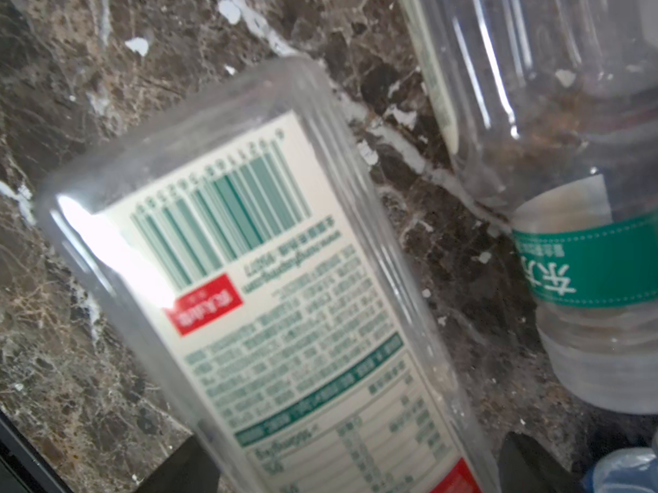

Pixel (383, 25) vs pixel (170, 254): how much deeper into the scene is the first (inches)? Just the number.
2.2

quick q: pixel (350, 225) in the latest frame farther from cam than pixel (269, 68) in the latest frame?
No

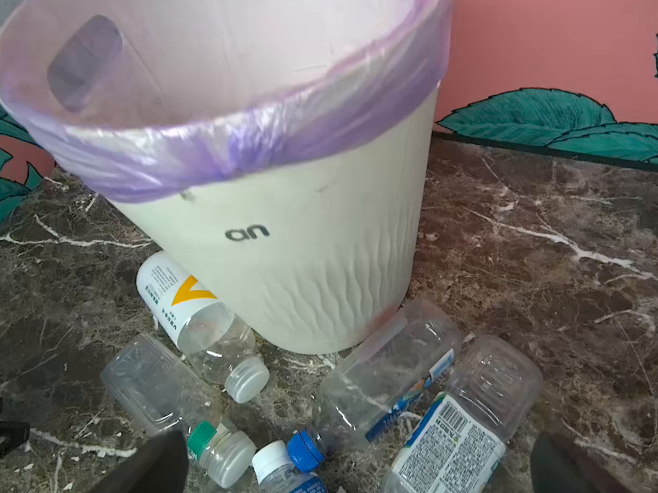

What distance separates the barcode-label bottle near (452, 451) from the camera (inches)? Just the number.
10.5

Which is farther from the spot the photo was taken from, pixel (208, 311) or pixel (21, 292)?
pixel (21, 292)

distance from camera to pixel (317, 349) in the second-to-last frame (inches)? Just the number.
2.6

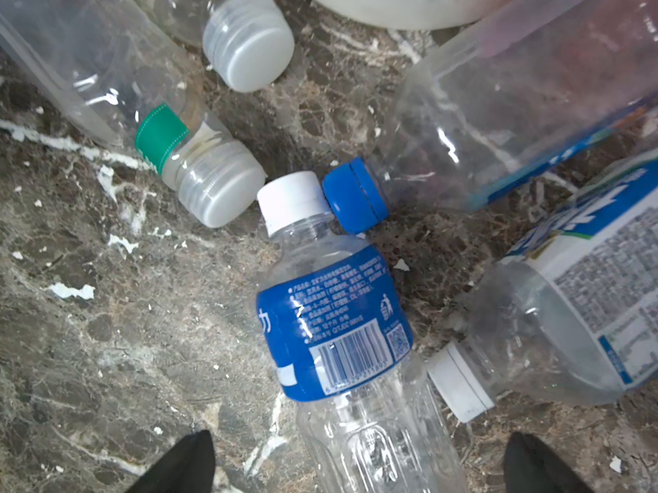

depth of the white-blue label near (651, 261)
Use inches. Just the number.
4.6

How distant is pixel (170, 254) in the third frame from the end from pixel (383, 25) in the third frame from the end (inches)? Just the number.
3.9

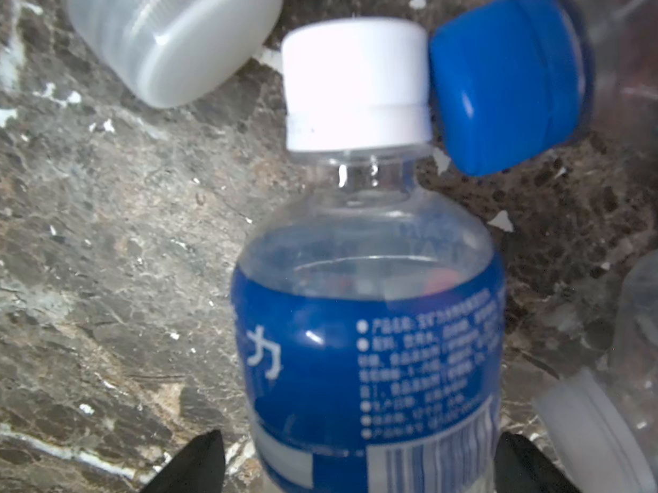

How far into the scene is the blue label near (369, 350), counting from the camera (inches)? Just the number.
2.3

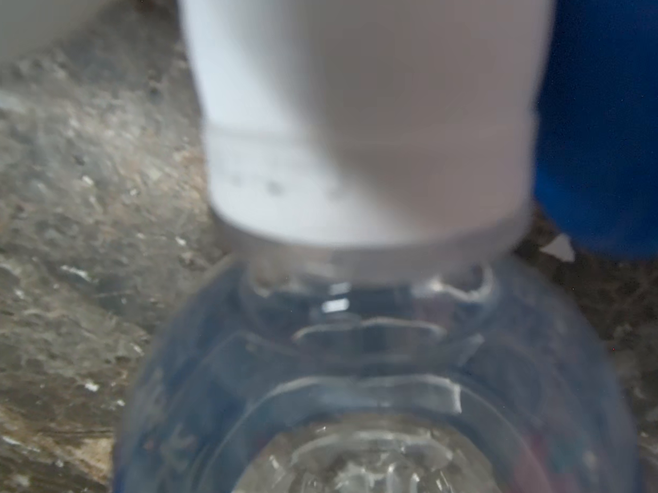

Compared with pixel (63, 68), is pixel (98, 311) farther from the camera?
Yes

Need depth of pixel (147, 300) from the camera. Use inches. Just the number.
3.5

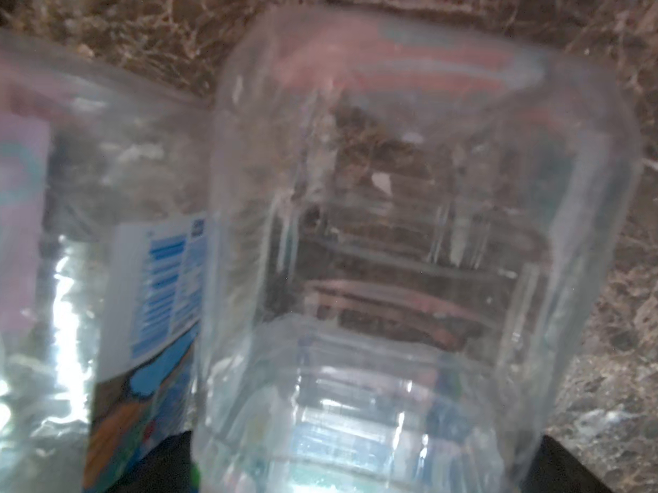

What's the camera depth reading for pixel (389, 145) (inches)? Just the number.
4.1

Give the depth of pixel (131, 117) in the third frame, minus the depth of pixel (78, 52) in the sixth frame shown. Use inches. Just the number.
2.2

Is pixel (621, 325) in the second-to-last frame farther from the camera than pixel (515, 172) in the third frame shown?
No

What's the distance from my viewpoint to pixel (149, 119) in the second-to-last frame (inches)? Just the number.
2.8

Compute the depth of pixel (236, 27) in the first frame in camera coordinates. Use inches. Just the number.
4.9

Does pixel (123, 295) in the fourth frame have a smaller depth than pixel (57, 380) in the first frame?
Yes

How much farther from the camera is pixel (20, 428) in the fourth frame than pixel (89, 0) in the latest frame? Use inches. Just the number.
2.1

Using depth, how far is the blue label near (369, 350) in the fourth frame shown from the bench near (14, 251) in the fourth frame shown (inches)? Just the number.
5.6

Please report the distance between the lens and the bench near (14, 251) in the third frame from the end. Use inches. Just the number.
5.4

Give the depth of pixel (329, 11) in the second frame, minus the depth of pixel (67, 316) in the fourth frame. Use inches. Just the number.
7.4

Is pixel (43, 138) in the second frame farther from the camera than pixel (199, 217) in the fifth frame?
Yes

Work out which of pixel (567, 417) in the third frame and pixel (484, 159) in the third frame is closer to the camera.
pixel (484, 159) in the third frame

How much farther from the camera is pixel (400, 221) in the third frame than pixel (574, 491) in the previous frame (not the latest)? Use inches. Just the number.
5.1

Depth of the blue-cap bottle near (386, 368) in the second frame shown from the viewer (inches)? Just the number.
12.5

